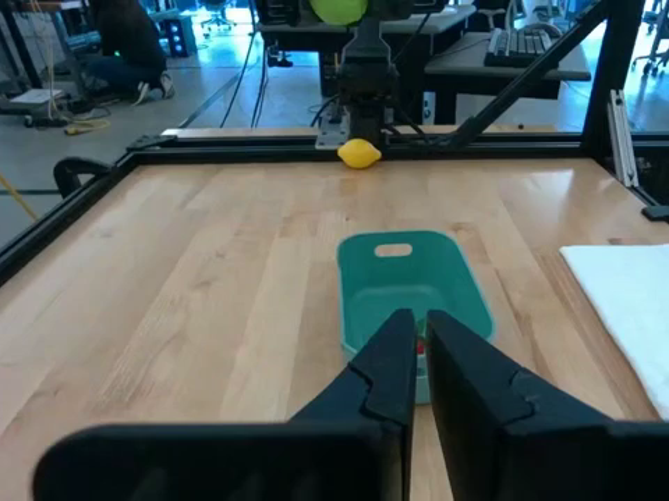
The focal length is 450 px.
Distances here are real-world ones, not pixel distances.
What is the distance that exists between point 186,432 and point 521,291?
407 mm

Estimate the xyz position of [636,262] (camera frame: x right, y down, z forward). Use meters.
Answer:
(0.297, 0.012, 0.414)

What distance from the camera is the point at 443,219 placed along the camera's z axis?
0.53m

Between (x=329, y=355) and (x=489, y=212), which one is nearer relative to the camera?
(x=329, y=355)

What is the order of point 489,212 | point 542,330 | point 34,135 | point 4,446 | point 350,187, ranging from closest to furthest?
1. point 4,446
2. point 542,330
3. point 489,212
4. point 350,187
5. point 34,135

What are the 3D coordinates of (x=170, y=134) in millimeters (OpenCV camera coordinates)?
(-282, -203, 821)

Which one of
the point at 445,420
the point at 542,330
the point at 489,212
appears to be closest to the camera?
the point at 445,420

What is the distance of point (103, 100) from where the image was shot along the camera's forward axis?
13.351 feet

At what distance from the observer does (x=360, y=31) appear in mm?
630

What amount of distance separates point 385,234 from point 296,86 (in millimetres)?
3879

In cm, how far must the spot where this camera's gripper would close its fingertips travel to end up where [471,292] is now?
23.6

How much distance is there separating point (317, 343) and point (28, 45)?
4.60 meters

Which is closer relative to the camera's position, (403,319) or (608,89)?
(403,319)

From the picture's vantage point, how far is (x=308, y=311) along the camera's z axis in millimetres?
398

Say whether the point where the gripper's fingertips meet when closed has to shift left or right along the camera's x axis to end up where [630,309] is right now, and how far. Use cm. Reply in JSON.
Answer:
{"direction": "right", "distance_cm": 23.0}

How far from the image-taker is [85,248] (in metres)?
0.52

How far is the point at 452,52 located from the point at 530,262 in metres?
0.84

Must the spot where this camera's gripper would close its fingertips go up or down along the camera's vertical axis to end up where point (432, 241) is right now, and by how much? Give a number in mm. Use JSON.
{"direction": "up", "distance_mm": 28}

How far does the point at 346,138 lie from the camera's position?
0.71 metres

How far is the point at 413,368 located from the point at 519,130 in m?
0.78

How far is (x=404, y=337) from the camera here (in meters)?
0.09

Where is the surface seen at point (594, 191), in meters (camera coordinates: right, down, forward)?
(0.346, -0.079, 0.565)

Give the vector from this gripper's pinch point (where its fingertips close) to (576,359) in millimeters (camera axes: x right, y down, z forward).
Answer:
(161, 63, 215)

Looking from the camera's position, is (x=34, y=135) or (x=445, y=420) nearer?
(x=445, y=420)

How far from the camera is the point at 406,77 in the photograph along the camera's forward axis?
3.248 feet

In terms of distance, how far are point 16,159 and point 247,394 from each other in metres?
3.45

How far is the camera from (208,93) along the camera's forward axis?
4247 mm
